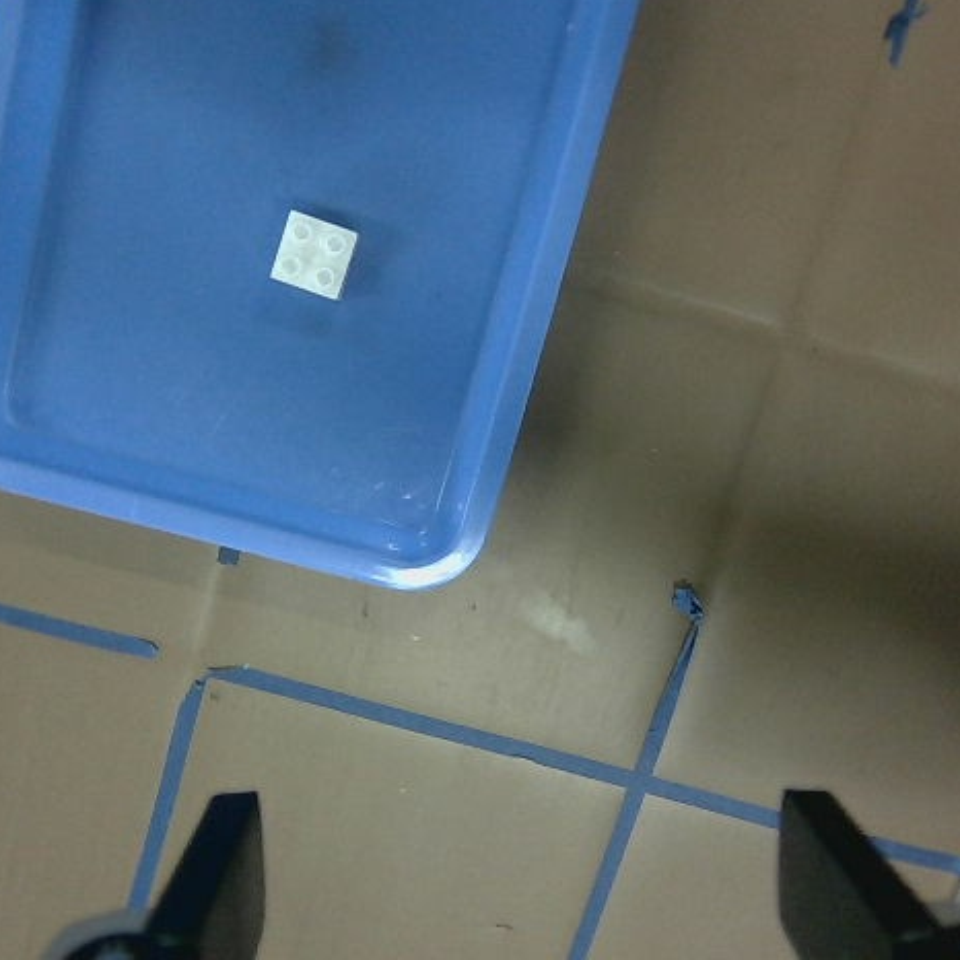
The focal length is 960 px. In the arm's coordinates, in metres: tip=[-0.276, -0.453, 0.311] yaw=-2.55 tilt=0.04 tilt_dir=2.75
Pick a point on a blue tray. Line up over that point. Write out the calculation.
Blue tray: at (128, 373)
Where the gripper would land: (469, 501)
Gap right in the picture ≈ -0.163 m
Gap up in the picture ≈ 0.062 m
Picture right, in the arm's axes = (cos(yaw), sin(yaw)) = (cos(-2.55), sin(-2.55)) = (-0.830, -0.558)
Picture up, in the arm's axes = (-sin(yaw), cos(yaw)) = (0.558, -0.830)
Move = gap right × picture right + gap up × picture up = -0.163 × (-0.830, -0.558) + 0.062 × (0.558, -0.830) = (0.170, 0.039) m
Target = tip + move = (-0.276, -0.453) + (0.170, 0.039) = (-0.106, -0.414) m
Distance to move = √(0.170² + 0.039²) = 0.174 m
Lined up before the move (within 0.02 m)? 0.174 ≥ 0.02, so no
